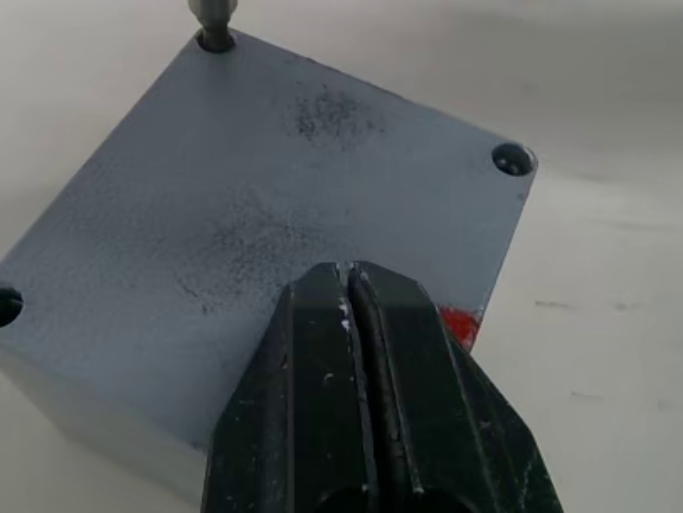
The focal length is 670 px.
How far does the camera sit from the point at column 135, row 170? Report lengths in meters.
In this image, the depth of the point at column 135, row 170 is roughly 0.111 meters.
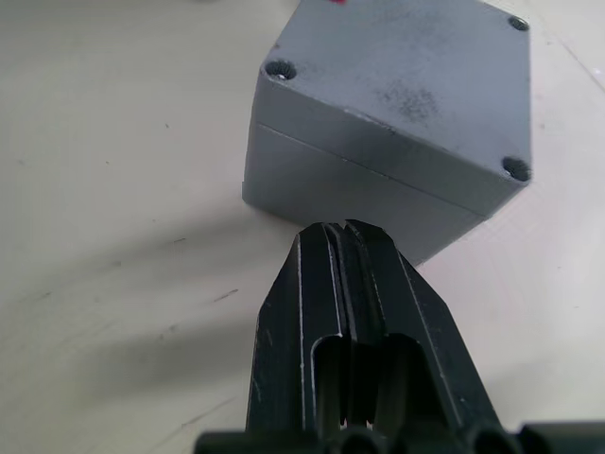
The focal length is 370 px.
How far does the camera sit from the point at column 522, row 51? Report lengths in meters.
In this image, the depth of the point at column 522, row 51 is roughly 0.115 meters.
